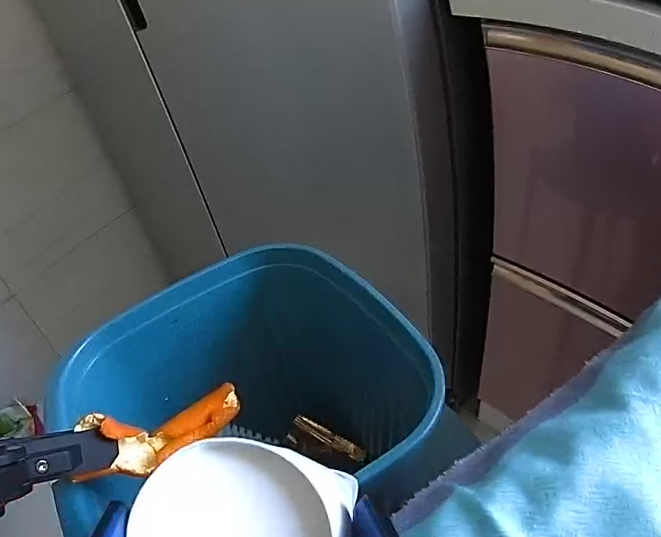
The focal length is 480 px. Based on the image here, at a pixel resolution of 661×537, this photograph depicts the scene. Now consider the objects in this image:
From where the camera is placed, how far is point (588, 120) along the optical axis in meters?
0.439

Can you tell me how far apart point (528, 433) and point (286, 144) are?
59.2cm

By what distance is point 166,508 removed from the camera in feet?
0.323

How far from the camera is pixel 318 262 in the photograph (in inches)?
11.74

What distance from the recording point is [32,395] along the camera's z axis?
117.3cm

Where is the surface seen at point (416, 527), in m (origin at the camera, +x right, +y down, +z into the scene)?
(0.026, 0.068, 0.113)

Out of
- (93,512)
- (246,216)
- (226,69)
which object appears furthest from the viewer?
(246,216)

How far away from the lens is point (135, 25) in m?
0.710

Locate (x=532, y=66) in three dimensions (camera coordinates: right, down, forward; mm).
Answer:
(223, -229, 450)

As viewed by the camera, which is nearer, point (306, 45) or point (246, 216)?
point (306, 45)

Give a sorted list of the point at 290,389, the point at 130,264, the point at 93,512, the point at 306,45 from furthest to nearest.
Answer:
1. the point at 130,264
2. the point at 306,45
3. the point at 290,389
4. the point at 93,512

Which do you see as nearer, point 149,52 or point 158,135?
point 149,52

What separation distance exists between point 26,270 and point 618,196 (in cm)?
127.7

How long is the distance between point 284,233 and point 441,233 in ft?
0.994

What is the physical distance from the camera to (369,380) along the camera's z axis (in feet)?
0.936

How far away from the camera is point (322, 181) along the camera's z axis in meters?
0.669

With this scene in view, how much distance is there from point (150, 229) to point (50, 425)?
3.709 feet

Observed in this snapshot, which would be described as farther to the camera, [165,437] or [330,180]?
[330,180]

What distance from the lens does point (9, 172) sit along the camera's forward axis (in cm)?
97.5

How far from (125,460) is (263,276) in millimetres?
168

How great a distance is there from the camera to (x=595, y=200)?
1.585 feet

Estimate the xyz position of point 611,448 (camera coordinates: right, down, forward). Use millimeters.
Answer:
(84, 44, 113)

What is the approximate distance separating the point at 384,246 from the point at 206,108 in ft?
1.204
